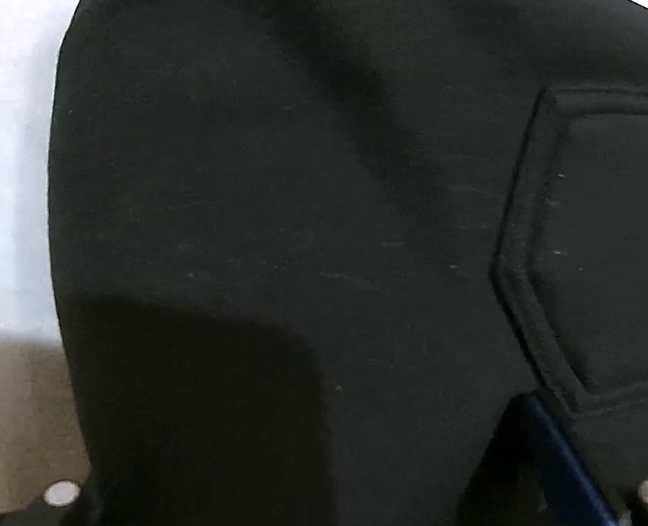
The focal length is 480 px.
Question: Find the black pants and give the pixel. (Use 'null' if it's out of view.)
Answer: [326, 251]

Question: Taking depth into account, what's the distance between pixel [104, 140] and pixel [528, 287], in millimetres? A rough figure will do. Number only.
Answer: 111

